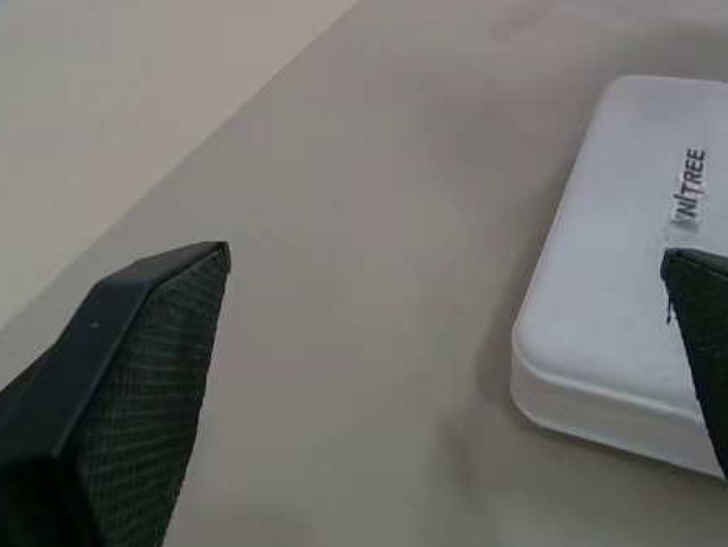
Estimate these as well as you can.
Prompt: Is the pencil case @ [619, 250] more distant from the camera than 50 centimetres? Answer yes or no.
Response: no

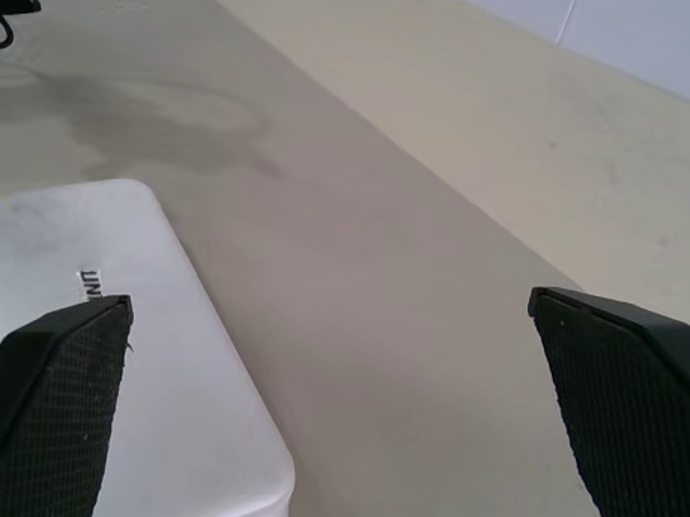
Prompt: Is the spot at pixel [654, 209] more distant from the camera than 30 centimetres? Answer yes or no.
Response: yes

